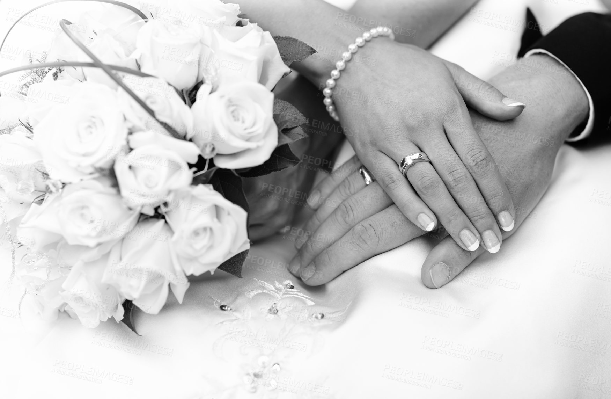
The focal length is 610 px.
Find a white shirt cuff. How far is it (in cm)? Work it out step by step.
Position in the image: (590, 101)
Opposite edges: (541, 48), (591, 131)
Size in the image = √((591 − 541)² + (131 − 48)²) = 97 px
True size ≈ 6.8 cm
Distance = focal length × true size ÷ size in the image = 610 × 6.8 ÷ 97 = 42.8 cm
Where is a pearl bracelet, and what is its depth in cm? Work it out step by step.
Position in the image: (346, 59)
Opposite edges: (322, 102), (378, 26)
Size in the image = √((378 − 322)² + (102 − 26)²) = 94 px
True size ≈ 6.6 cm
Distance = focal length × true size ÷ size in the image = 610 × 6.6 ÷ 94 = 42.8 cm
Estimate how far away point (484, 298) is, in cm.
36.3
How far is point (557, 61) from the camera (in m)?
0.44
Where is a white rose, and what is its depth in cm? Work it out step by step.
Position in the image: (80, 217)
Opposite edges: (20, 225), (136, 211)
Size in the image = √((136 − 20)² + (225 − 211)²) = 117 px
True size ≈ 5.5 cm
Distance = focal length × true size ÷ size in the image = 610 × 5.5 ÷ 117 = 28.7 cm
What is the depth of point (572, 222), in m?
0.39
